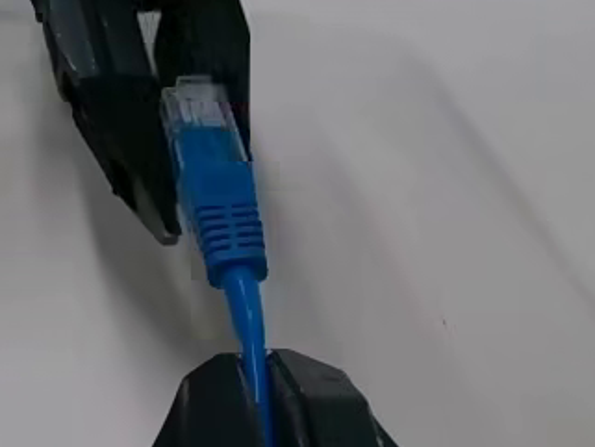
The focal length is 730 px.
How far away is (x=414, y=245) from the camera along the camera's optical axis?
0.224m

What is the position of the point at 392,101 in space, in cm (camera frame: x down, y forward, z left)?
(-4.2, 27.0, -3.2)

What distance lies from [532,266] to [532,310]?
1.7 cm

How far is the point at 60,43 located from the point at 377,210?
0.385 feet

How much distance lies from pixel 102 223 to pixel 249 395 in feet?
0.442

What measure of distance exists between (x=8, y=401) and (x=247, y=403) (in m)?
0.107

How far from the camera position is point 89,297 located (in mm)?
187

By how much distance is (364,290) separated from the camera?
8.22 inches

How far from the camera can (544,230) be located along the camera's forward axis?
0.788 ft

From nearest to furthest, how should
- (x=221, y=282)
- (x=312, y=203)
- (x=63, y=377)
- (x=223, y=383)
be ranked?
(x=223, y=383) → (x=221, y=282) → (x=63, y=377) → (x=312, y=203)

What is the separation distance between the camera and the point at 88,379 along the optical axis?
0.170 m

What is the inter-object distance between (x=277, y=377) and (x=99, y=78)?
79 mm

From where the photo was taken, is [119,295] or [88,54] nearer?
[88,54]

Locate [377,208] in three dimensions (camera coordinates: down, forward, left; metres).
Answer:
(-0.004, 0.232, -0.023)

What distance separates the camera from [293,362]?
89mm

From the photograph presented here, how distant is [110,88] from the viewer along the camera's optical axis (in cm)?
14.1

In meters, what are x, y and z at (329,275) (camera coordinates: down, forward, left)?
(0.015, 0.209, -0.008)

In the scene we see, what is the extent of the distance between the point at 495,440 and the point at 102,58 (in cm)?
12.9

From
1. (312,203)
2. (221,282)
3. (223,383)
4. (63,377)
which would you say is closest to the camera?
(223,383)

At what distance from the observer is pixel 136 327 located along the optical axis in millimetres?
184

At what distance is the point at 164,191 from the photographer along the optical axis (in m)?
0.141

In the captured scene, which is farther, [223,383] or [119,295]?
[119,295]

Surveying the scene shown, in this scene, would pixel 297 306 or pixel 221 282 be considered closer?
pixel 221 282
